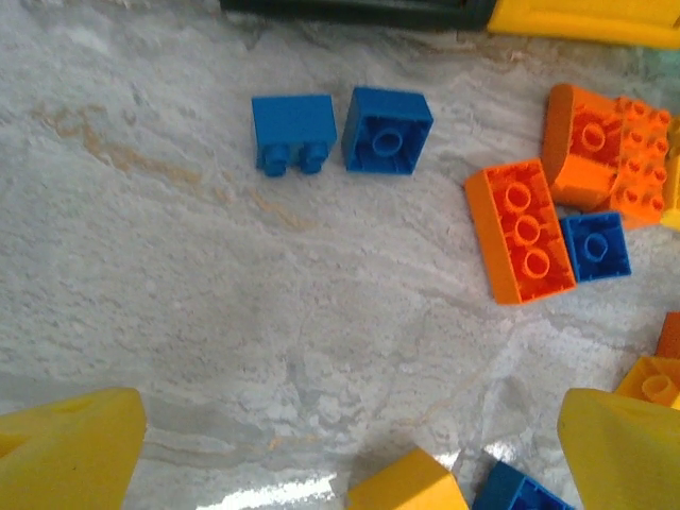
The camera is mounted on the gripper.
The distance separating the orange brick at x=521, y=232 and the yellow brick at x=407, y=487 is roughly 0.122 meters.
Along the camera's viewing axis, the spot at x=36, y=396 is 0.158 meters out.
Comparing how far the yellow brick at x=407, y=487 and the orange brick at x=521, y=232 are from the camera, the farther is the orange brick.
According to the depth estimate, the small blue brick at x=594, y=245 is 0.202 meters from the camera.
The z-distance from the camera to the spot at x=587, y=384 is 0.213 meters.
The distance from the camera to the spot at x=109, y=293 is 0.168 meters.
